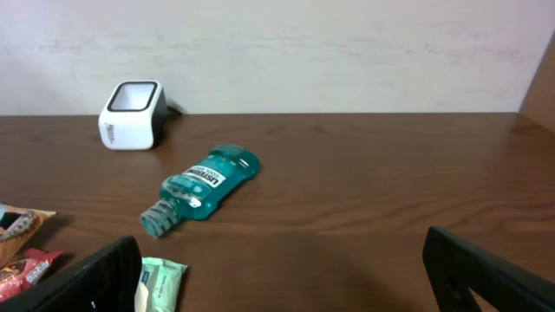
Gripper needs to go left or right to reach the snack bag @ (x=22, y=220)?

left

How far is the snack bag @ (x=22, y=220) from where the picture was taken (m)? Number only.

0.286

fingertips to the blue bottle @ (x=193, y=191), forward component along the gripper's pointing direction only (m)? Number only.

0.213

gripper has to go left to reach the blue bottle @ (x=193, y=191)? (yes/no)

Yes

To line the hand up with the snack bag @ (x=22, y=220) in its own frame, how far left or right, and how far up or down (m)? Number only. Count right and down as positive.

(-0.261, 0.109)

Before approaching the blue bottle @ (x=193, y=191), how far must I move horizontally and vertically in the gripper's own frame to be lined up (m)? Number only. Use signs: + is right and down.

(-0.098, 0.107)

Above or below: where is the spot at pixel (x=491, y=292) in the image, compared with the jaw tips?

Below

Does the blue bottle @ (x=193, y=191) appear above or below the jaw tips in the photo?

Above

